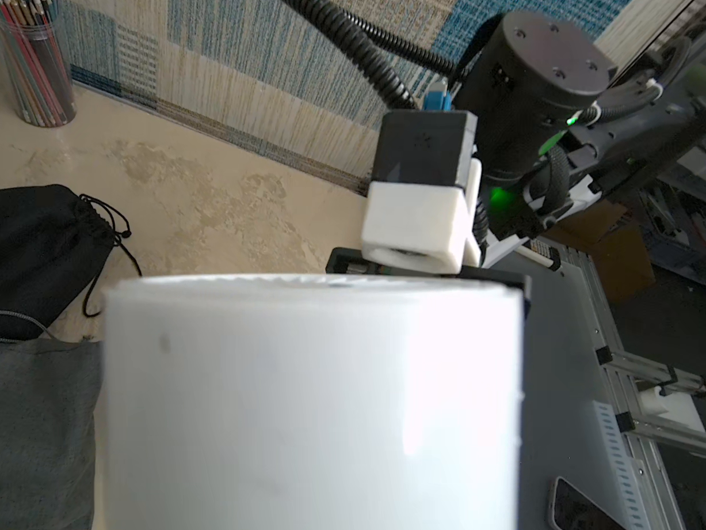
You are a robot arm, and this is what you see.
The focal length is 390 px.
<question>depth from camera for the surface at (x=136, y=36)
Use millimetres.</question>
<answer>around 626 mm</answer>
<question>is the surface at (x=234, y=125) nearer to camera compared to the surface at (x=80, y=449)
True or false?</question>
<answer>false</answer>
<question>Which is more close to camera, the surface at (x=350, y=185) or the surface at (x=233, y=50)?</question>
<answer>the surface at (x=233, y=50)</answer>
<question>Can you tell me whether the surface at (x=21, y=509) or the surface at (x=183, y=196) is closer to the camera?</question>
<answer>the surface at (x=21, y=509)</answer>
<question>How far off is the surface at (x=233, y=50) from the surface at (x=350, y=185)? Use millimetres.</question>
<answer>around 309 mm</answer>
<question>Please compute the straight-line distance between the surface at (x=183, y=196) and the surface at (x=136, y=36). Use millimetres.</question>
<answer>around 270 mm</answer>
